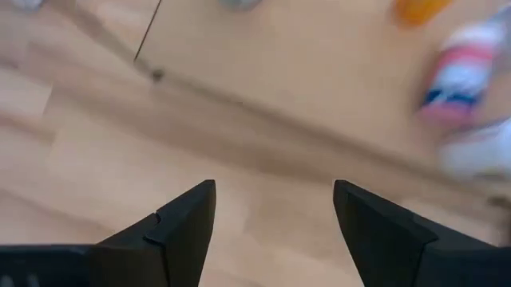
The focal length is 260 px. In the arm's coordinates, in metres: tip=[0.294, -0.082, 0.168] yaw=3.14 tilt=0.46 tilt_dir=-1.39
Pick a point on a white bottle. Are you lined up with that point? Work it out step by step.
White bottle: at (476, 150)
Spot straight below the gripper: (278, 177)
Offset right in the image ≈ 0.156 m
Offset up in the image ≈ 0.023 m
Image right, in the arm's axes = (cos(yaw), sin(yaw)) = (cos(3.14), sin(3.14)) = (-1.000, 0.002)
Image up, in the arm's axes = (-sin(yaw), cos(yaw)) = (-0.002, -1.000)
Move = offset right × image right + offset up × image up = 0.156 × (-1.000, 0.002) + 0.023 × (-0.002, -1.000) = (-0.156, -0.023) m
Goal = tip + move = (0.294, -0.082) + (-0.156, -0.023) = (0.138, -0.105) m
Distance to move = √((-0.156)² + (-0.023)²) = 0.158 m
Lined up (within 0.02 m)? 0.158 ≥ 0.02, so no
